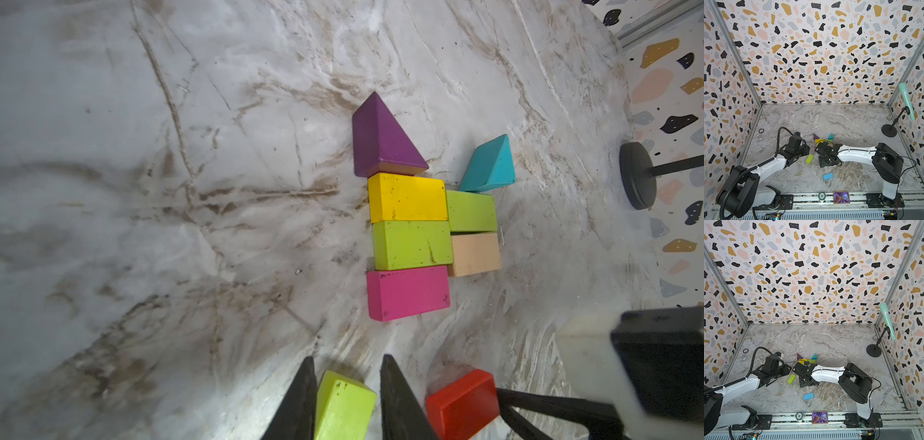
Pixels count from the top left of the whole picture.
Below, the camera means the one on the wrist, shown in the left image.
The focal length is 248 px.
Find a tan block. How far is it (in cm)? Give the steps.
Pixel: (475, 254)
Edges: (471, 234), (475, 273)
Size in the image = sqrt((475 - 471)^2 + (273 - 234)^2) = 39 px
True size: about 2.9 cm
Distance = focal length * true size / size in the image = 248 * 2.9 / 39 = 18.4 cm
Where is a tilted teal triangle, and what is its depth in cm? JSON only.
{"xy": [490, 166], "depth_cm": 20.2}
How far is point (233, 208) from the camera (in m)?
0.130
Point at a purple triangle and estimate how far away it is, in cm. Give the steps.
Pixel: (380, 140)
Edges: (354, 163), (402, 129)
Size in the image = sqrt((402 - 354)^2 + (163 - 129)^2) = 59 px
True size: about 3.7 cm
Distance = focal length * true size / size in the image = 248 * 3.7 / 59 = 15.6 cm
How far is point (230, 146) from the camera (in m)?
0.133
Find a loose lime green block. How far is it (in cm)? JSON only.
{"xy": [343, 409], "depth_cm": 13.1}
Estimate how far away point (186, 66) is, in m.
0.128
